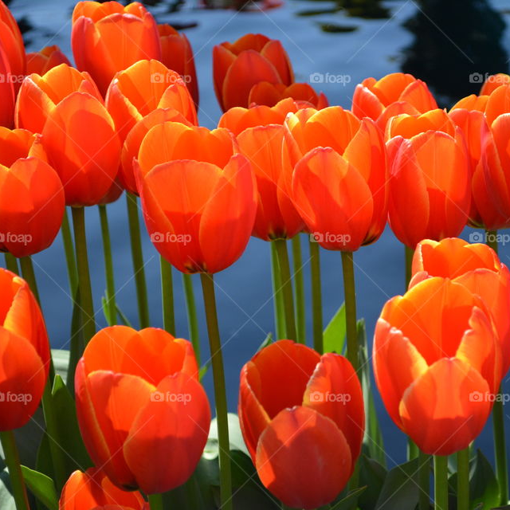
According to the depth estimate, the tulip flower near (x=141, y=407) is 0.598 m from the camera.
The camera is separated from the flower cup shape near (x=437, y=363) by 0.584 m.
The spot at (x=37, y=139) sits 0.724 m from the camera.
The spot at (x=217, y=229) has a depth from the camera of 0.656 m.
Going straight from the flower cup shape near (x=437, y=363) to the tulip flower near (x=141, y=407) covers 0.113 m.
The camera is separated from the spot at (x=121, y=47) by 0.849 m.
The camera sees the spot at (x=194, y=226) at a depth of 0.663 m.
